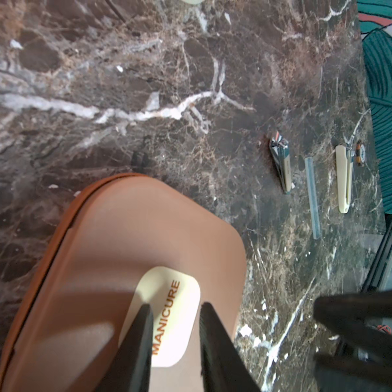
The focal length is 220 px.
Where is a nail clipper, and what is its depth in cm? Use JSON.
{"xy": [282, 162], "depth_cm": 20.3}
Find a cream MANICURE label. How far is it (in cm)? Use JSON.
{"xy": [171, 305], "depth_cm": 10.5}
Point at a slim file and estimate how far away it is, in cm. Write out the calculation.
Position in the image: (311, 196)
Edge pixels: (308, 156), (317, 239)
Size in the image = √((317 - 308)² + (239 - 156)²) = 83 px
Real size ≈ 9.3 cm
Depth = focal length × real size / size in the image = 220 × 9.3 / 83 = 24.7 cm
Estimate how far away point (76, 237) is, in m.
0.080
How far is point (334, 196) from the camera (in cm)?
29.7
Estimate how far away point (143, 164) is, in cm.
12.8
